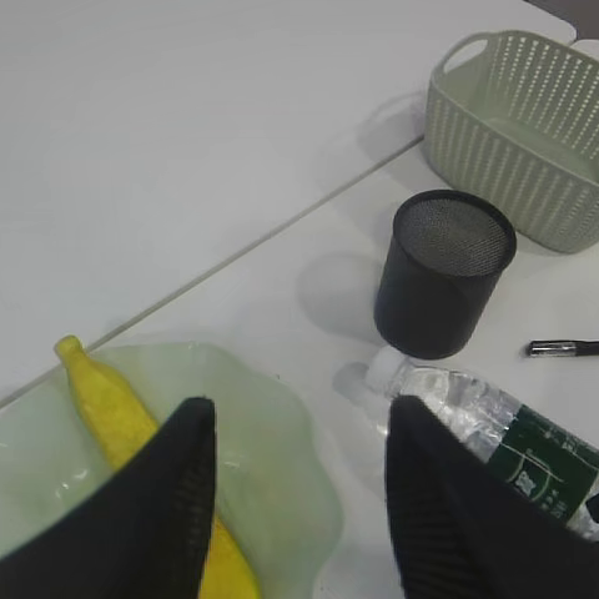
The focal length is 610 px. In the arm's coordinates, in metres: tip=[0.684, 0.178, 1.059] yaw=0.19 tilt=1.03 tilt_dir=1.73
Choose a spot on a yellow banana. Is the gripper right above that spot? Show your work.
Yellow banana: pixel (110, 401)
Spot straight below the gripper: below the image
Gap right in the image ≈ -0.103 m
Gap up in the image ≈ 0.125 m
Image right, in the arm's axes = (cos(yaw), sin(yaw)) = (cos(0.19), sin(0.19)) = (0.982, 0.189)
Image up, in the arm's axes = (-sin(yaw), cos(yaw)) = (-0.189, 0.982)
Move = gap right × image right + gap up × image up = -0.103 × (0.982, 0.189) + 0.125 × (-0.189, 0.982) = (-0.125, 0.103) m
Target = tip + move = (0.684, 0.178) + (-0.125, 0.103) = (0.559, 0.281) m
Length of the move = √((-0.125)² + 0.103²) = 0.162 m
Lined up (within 0.02 m)? 0.162 ≥ 0.02, so no
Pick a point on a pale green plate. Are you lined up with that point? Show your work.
Pale green plate: pixel (14, 462)
Spot straight below the gripper: below the image
Gap right in the image ≈ -0.158 m
Gap up in the image ≈ 0.094 m
Image right, in the arm's axes = (cos(yaw), sin(yaw)) = (cos(0.19), sin(0.19)) = (0.982, 0.189)
Image up, in the arm's axes = (-sin(yaw), cos(yaw)) = (-0.189, 0.982)
Move = gap right × image right + gap up × image up = -0.158 × (0.982, 0.189) + 0.094 × (-0.189, 0.982) = (-0.173, 0.062) m
Target = tip + move = (0.684, 0.178) + (-0.173, 0.062) = (0.511, 0.240) m
Length of the move = √((-0.173)² + 0.062²) = 0.184 m
Lined up (within 0.02 m)? 0.184 ≥ 0.02, so no
